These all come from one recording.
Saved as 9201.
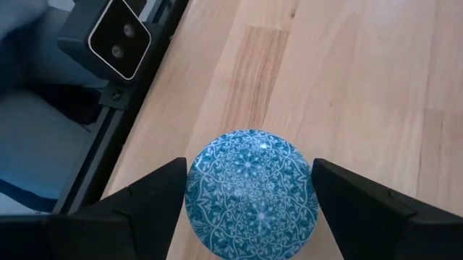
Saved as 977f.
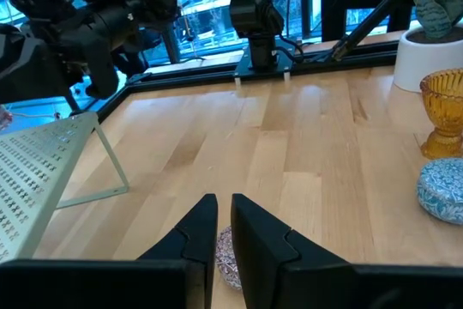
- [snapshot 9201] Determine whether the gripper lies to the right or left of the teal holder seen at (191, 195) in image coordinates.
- Right
